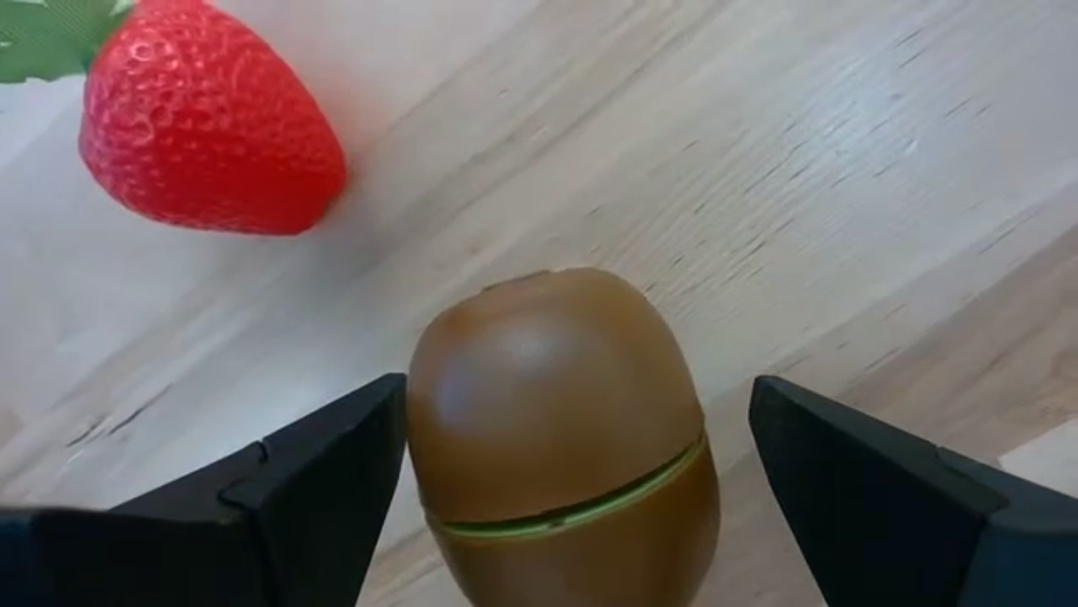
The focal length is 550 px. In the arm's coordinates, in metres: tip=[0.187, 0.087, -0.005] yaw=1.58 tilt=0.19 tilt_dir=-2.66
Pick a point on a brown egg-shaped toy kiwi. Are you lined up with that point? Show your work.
Brown egg-shaped toy kiwi: at (560, 429)
Where the gripper would land: (593, 403)
Error right in the picture ≈ -0.005 m
Error up in the picture ≈ 0.005 m, after correcting for the viewing angle (in raw pixels, the point is below the landing spot)
Picture right, in the arm's axes = (cos(yaw), sin(yaw)) = (cos(1.58), sin(1.58)) = (-0.009, 1.000)
Picture up, in the arm's axes = (-sin(yaw), cos(yaw)) = (-1.000, -0.009)
Move = error right × picture right + error up × picture up = -0.005 × (-0.009, 1.000) + 0.005 × (-1.000, -0.009) = (-0.005, -0.005) m
Target = tip + move = (0.187, 0.087) + (-0.005, -0.005) = (0.182, 0.082) m
Length of the move = √((-0.005)² + (-0.005)²) = 0.007 m
Lined up (within 0.02 m)? 0.007 < 0.02, so yes
